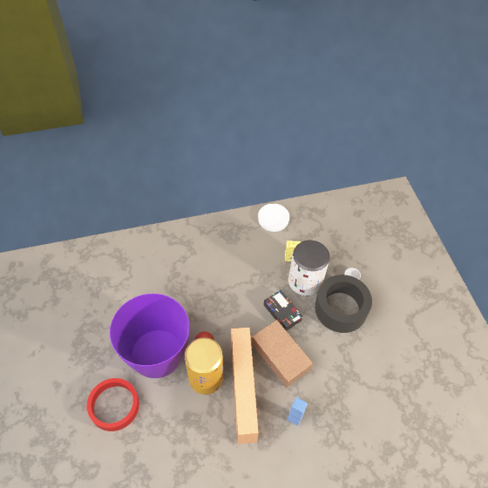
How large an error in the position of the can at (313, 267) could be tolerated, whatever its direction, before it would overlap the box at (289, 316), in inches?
1 in
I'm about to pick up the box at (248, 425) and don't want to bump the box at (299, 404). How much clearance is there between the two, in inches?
2 in
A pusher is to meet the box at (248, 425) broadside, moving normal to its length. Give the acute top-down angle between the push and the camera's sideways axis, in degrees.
6°
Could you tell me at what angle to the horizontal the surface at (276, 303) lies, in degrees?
0°
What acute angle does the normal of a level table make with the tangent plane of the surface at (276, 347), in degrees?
90°
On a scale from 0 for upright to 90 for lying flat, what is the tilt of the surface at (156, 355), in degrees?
90°
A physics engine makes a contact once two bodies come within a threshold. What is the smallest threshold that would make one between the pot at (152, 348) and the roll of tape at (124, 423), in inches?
1 in
